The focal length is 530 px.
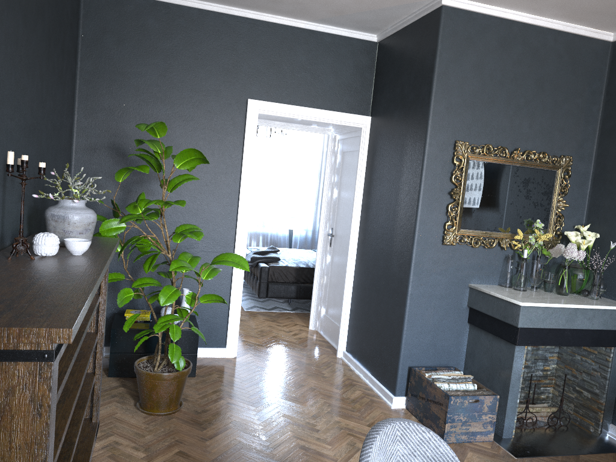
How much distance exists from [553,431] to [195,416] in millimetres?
2563

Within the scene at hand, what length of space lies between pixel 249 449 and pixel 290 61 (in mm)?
3166

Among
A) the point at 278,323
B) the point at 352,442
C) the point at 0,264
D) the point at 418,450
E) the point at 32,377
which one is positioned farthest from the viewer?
the point at 278,323

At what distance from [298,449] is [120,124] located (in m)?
2.86

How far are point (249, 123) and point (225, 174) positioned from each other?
48cm

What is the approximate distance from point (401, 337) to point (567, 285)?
4.20 ft

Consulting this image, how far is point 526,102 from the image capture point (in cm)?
403

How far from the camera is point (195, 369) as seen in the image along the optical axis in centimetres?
420

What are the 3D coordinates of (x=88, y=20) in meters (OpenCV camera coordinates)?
(-1.71, -1.71, 4.17)

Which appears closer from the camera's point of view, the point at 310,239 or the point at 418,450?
the point at 418,450

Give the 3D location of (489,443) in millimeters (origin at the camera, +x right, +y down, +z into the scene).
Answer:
(1223, 1368, 3585)

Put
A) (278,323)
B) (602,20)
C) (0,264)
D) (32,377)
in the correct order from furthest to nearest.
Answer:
(278,323) > (602,20) > (0,264) > (32,377)

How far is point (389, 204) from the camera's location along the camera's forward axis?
14.3 ft

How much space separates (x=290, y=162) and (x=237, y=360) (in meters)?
5.28

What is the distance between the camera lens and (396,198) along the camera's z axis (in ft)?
14.0

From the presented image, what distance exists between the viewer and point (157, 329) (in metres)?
3.40

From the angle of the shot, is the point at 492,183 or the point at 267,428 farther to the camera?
the point at 492,183

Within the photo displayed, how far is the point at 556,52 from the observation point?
406 cm

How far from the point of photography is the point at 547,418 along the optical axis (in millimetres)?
3993

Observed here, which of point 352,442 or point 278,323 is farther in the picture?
point 278,323

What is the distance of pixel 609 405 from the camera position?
12.8 feet

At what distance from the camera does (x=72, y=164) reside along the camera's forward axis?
4.26 meters

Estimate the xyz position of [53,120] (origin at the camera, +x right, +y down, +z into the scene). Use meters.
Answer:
(-1.63, -0.76, 3.41)
